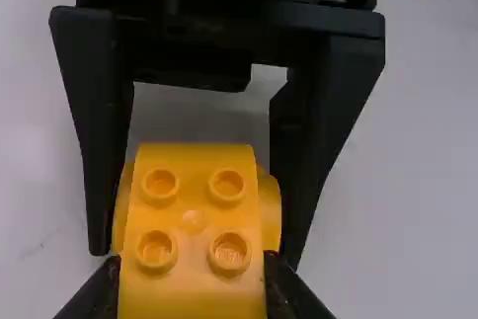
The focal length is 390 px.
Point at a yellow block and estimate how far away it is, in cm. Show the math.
Location: (199, 210)
Edge pixels: (121, 256), (262, 256)
Span in the image = 262 - 121 = 141 px
Physical span ≈ 3.0 cm
Distance = focal length × physical span / span in the image = 390 × 3.0 / 141 = 8.3 cm
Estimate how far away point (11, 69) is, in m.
0.195
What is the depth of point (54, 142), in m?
0.171
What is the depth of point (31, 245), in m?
0.143
